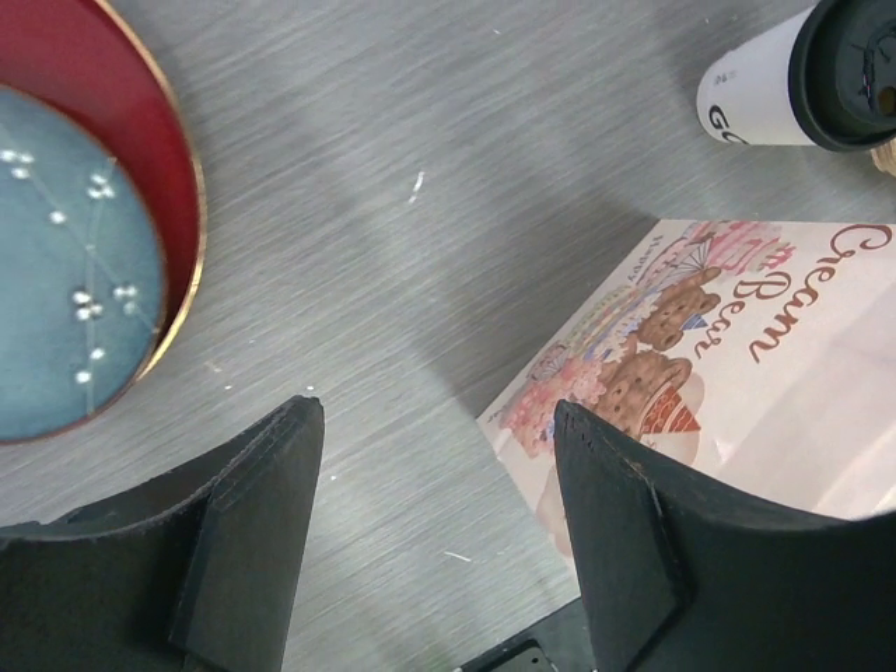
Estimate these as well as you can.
Query: Could you work out how far sideways the hand has to go to line up with the red plate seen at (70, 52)? Roughly is fine.
Result: 21 cm to the left
Query: I need to line up with the black lid. How far sideways? Roughly is fine.
Result: 20 cm to the right
Query: The black lid — how far ahead of the fingertips along the approach axis? Roughly is fine.
Result: 20 cm
Query: How far ahead along the tool axis is the red plate from the TCP? Roughly is fine.
Result: 25 cm
